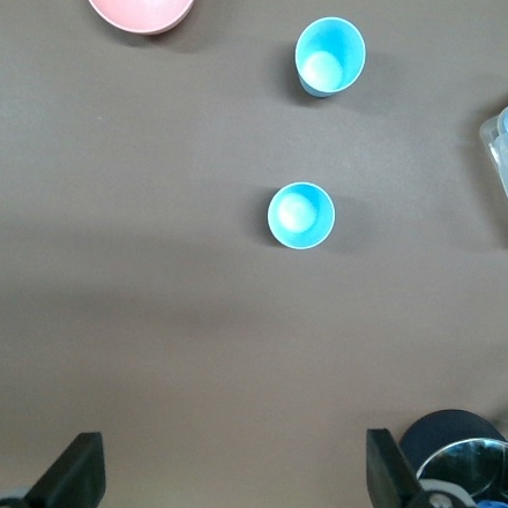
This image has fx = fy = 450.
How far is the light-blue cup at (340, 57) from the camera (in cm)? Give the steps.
Actual size ≈ 8.0 cm
Endpoints: (296, 57), (365, 57)
Apparent size = 365 - 296 = 69 px
Distance = focal length × actual size / apparent size = 450 × 8.0 / 69 = 52.2 cm
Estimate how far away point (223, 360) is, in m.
0.63
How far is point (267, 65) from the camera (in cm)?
55.9
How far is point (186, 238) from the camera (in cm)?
60.1
